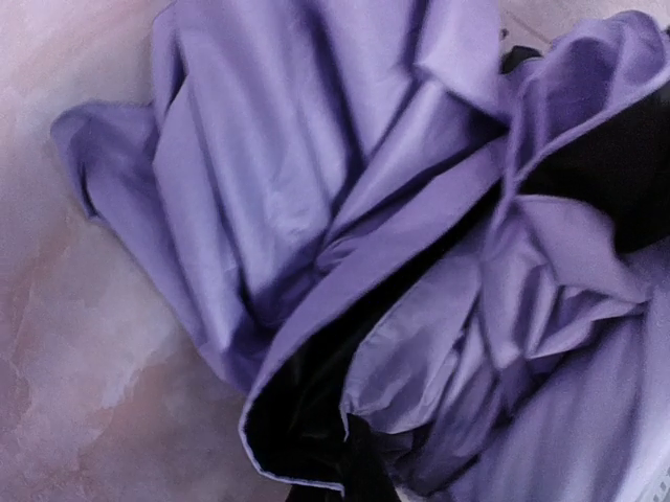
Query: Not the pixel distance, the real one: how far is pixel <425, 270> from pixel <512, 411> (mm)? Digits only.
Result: 68
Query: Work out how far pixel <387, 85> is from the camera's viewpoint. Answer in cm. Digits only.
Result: 11.7
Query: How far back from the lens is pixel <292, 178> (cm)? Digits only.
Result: 11.0
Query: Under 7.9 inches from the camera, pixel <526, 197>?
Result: Yes.
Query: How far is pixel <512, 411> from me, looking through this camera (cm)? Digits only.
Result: 12.4
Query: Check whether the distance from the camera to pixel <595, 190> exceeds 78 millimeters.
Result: Yes.
